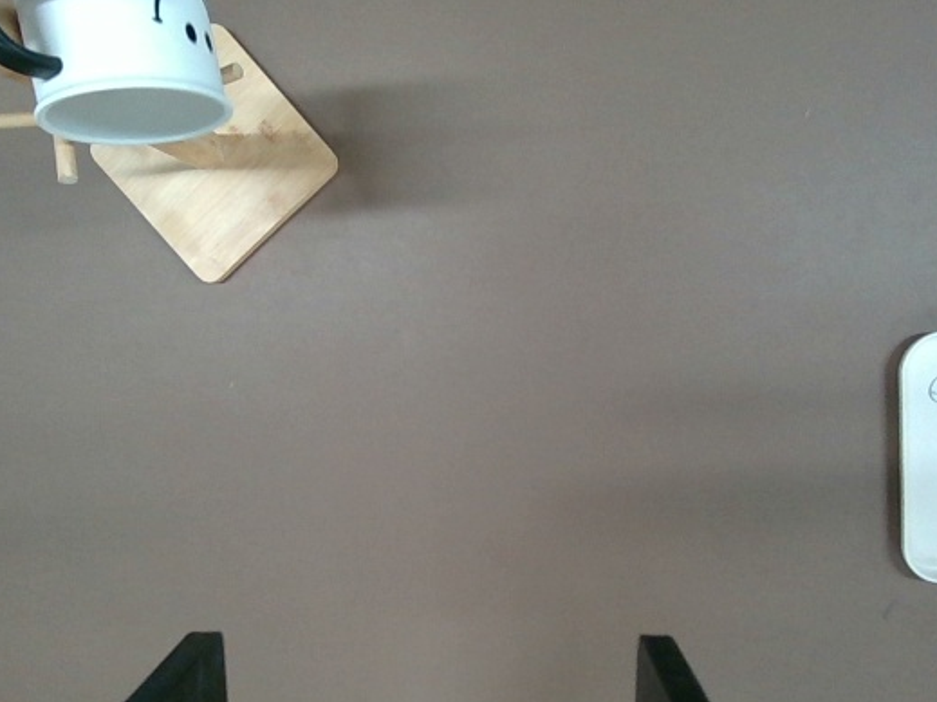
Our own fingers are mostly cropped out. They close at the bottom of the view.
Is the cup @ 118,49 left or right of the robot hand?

left

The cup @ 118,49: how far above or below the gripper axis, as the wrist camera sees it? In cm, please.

up 21.1 cm

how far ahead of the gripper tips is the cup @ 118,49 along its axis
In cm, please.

about 16.8 cm

